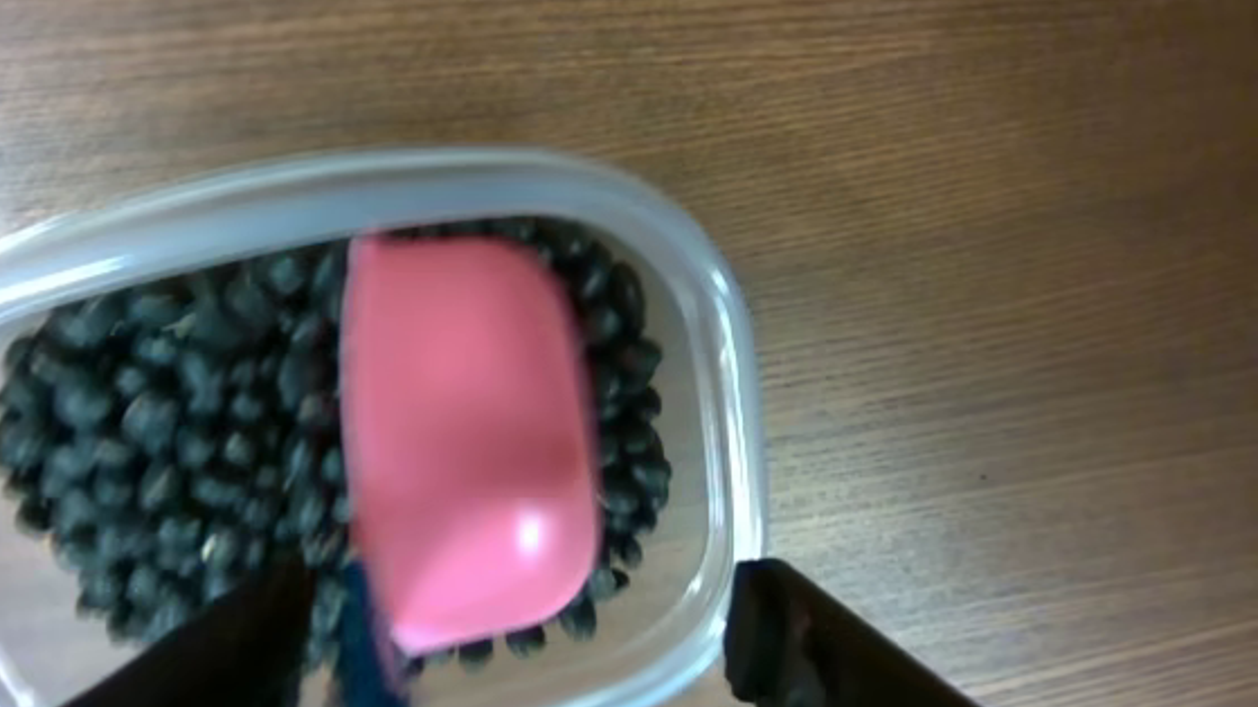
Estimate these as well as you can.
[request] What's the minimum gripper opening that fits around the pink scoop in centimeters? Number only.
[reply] 4.2
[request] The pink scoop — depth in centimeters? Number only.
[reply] 12.1
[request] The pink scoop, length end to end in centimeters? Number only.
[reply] 6.9
